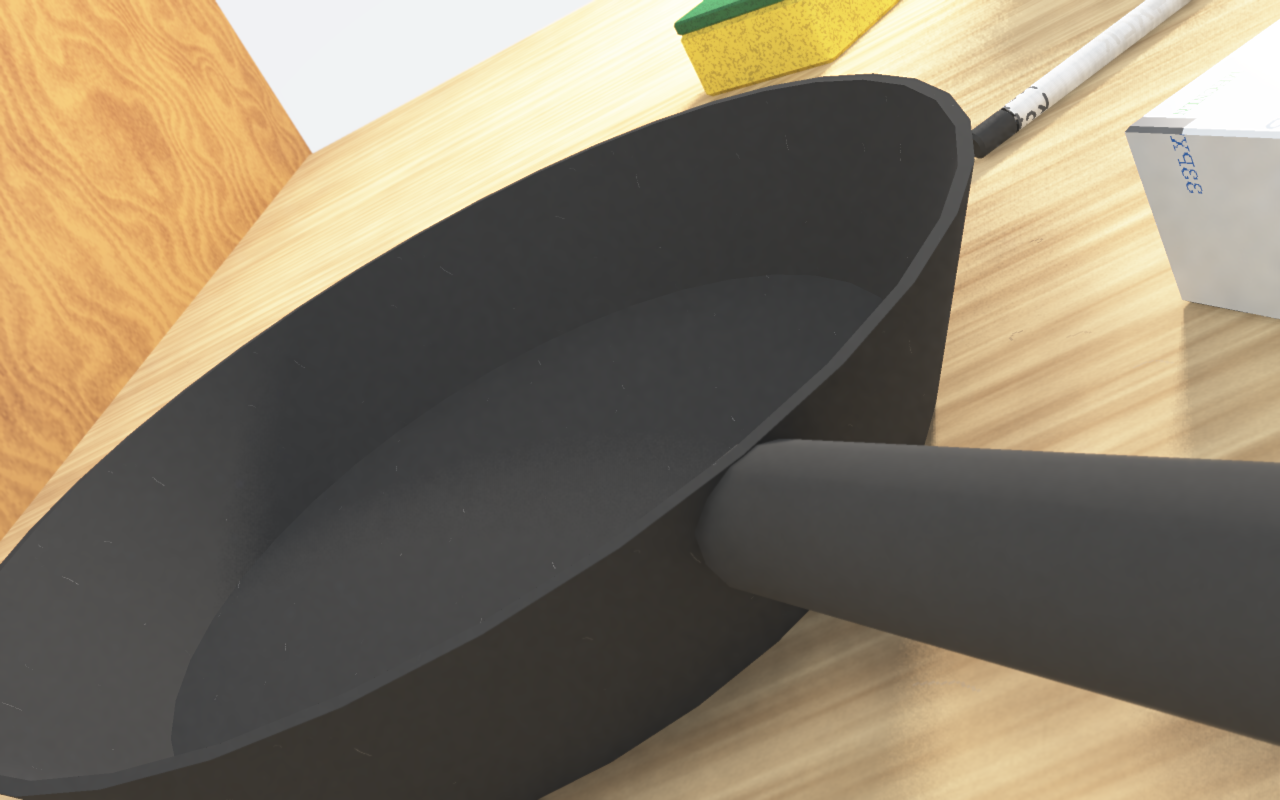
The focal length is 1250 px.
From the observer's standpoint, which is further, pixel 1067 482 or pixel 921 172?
pixel 921 172

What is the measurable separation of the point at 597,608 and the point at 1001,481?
68 millimetres

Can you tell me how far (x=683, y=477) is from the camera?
0.855 ft

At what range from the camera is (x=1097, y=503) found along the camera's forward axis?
10.5 centimetres

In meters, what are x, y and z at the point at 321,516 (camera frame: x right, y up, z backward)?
(-0.086, -0.032, -0.340)

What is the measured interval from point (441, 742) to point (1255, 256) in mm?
153

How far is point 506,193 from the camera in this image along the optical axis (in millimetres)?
375

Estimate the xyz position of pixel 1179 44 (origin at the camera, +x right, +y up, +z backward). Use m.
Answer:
(0.147, 0.097, -0.341)

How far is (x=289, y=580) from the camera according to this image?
314mm

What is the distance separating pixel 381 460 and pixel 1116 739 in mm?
239

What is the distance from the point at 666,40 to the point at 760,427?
584 mm

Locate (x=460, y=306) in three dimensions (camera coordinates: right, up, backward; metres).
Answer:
(-0.054, 0.028, -0.376)

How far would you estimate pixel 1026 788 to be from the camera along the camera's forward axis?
0.518 ft

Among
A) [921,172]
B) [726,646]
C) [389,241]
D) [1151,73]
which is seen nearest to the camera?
[726,646]

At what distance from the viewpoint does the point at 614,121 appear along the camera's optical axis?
1.976 ft

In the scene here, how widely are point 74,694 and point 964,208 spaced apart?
0.208 meters

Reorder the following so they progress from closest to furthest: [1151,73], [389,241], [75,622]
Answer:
[75,622] → [1151,73] → [389,241]

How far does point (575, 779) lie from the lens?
0.201 metres

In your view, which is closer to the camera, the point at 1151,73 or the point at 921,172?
the point at 921,172

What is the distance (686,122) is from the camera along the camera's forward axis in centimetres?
34.7

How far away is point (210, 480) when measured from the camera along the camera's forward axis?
1.124 ft

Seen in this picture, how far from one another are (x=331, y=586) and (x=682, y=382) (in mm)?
97

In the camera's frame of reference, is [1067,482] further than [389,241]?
No
